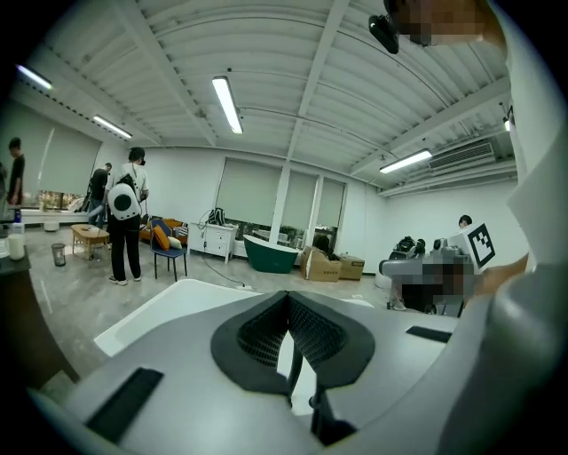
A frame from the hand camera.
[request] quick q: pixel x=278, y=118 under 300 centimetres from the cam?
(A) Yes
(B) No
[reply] (A)
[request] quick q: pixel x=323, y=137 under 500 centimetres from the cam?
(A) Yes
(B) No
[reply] (A)
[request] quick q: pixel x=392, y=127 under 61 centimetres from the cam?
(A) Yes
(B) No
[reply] (B)
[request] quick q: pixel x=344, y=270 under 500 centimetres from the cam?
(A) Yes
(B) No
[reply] (A)
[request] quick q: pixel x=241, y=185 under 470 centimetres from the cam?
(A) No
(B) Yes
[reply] (B)
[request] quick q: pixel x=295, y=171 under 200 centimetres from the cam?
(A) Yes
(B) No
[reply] (B)
